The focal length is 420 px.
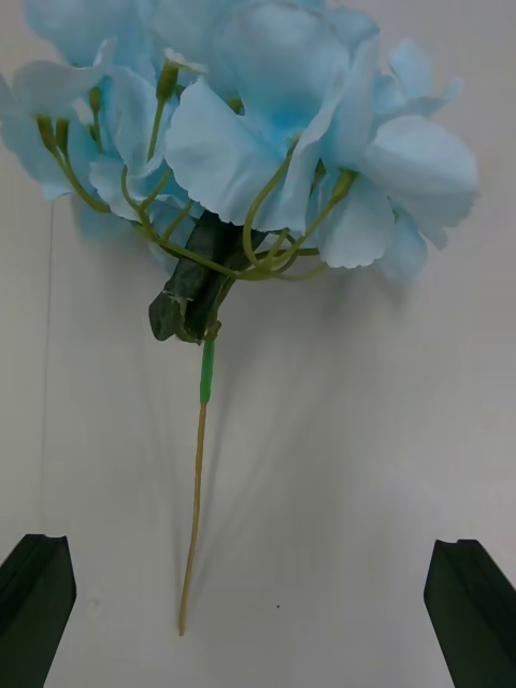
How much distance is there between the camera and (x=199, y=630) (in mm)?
248

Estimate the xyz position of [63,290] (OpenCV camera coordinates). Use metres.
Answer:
(-0.089, -0.026, 0.199)

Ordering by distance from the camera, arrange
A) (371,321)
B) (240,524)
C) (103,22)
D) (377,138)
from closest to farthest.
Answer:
1. (377,138)
2. (103,22)
3. (371,321)
4. (240,524)

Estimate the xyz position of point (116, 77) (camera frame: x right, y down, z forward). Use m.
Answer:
(-0.032, -0.064, 0.099)

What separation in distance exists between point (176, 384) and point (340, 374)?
0.078m

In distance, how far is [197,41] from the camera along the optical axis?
9.6 cm

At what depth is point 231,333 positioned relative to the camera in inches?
7.65

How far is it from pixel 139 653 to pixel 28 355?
0.197 m

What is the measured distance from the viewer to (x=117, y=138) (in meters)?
0.103

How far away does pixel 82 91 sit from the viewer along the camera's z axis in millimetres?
100

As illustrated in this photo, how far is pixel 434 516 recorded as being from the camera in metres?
0.207

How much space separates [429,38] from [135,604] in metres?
0.314

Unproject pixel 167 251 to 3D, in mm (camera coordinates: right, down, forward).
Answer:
(-23, -26, 116)

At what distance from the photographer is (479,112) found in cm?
15.8

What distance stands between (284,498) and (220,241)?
15.2cm

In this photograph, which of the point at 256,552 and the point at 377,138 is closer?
the point at 377,138

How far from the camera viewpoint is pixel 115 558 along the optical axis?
241mm

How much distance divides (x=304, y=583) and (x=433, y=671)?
90mm

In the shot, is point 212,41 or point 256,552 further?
point 256,552

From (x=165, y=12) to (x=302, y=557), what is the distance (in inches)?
9.21

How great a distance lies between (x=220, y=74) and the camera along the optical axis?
0.317 feet

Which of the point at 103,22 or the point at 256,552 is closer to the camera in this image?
the point at 103,22

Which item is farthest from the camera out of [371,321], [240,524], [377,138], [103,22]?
[240,524]
